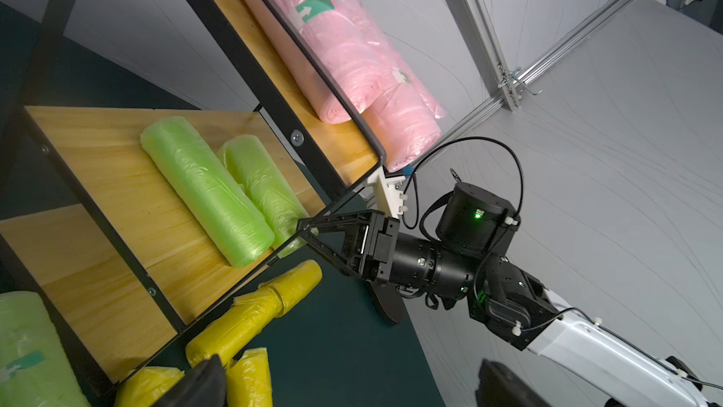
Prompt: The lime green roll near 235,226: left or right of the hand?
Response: That's left.

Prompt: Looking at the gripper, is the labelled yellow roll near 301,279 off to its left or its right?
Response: From what I can see, left.

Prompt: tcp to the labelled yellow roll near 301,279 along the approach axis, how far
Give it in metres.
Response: About 0.361 metres.

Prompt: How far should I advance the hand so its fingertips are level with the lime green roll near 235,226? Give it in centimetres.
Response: It's 16.5 centimetres.

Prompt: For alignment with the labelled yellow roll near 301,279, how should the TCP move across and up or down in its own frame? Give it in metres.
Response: It's 0.094 metres to the left and 0.252 metres down.

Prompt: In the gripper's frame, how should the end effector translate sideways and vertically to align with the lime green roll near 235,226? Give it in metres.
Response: The in-plane displacement from the gripper axis to the lime green roll near 235,226 amounts to 0.105 metres to the left and 0.038 metres down.

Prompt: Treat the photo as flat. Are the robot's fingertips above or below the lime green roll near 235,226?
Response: In the photo, the robot's fingertips are below the lime green roll near 235,226.

